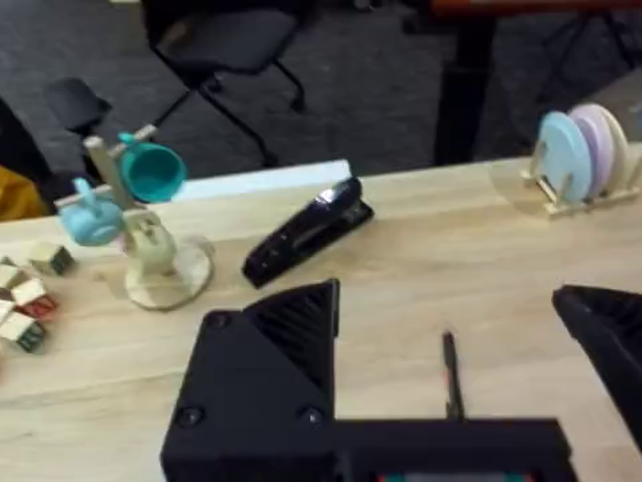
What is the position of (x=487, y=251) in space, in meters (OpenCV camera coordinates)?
(0.205, 0.012, 0.591)

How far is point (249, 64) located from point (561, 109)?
4.661 feet

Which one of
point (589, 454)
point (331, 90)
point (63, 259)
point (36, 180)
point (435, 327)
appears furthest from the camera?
point (331, 90)

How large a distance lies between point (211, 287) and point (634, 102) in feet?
6.992

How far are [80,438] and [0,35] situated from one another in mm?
3785

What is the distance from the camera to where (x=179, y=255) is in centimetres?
62.4

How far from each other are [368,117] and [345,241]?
72.69 inches

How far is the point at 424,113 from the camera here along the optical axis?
2344 millimetres

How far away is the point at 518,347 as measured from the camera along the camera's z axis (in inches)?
19.80

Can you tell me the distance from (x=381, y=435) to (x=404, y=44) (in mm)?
3002

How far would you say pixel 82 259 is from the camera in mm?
642

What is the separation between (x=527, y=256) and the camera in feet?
1.906

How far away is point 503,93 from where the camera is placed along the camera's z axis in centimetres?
233.5

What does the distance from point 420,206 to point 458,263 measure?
0.105m

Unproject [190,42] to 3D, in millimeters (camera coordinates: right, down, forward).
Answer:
(-536, -819, 2041)

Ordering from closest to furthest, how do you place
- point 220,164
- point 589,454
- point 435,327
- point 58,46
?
point 589,454
point 435,327
point 220,164
point 58,46

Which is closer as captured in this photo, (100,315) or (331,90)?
(100,315)

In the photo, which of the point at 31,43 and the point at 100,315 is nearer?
the point at 100,315

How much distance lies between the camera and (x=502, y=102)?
228.6 centimetres

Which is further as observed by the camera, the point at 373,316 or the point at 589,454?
the point at 373,316

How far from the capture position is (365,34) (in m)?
2.934

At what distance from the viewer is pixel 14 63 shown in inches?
121.02

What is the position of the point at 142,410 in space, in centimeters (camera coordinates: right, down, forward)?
(-18.0, 17.1, 49.7)
